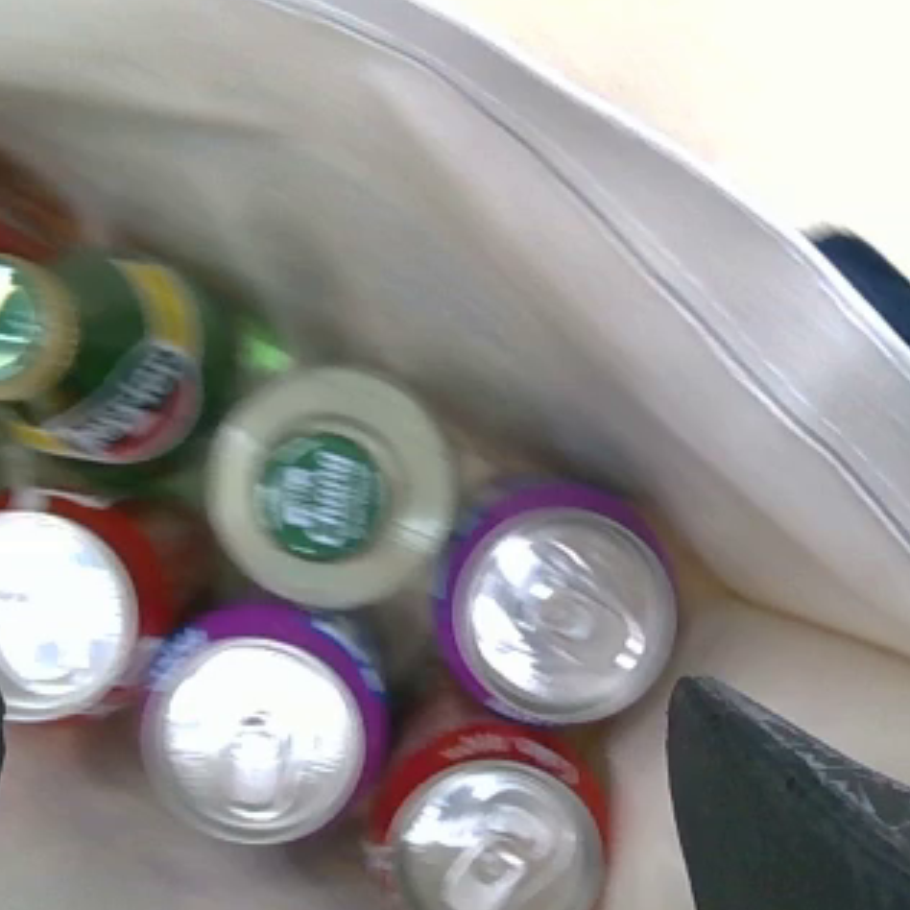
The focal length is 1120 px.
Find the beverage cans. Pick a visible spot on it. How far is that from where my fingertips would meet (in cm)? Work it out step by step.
Where the fingertips would meet: pixel (332, 705), depth ≈ 14.8 cm
Beverage cans: pixel (554, 609), depth ≈ 28.7 cm
Forward = object depth - fingertip depth = 28.7 - 14.8 = 13.9 cm
Right of the fingertips ≈ 4.9 cm
Down from the fingertips ≈ -0.1 cm
Straight-line distance = sqrt(forward^2 + right^2 + down^2) = sqrt(13.9^2 + 4.9^2 + (-0.1)^2) = 14.7 cm
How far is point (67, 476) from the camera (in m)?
0.304
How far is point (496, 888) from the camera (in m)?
0.289
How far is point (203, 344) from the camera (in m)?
0.300
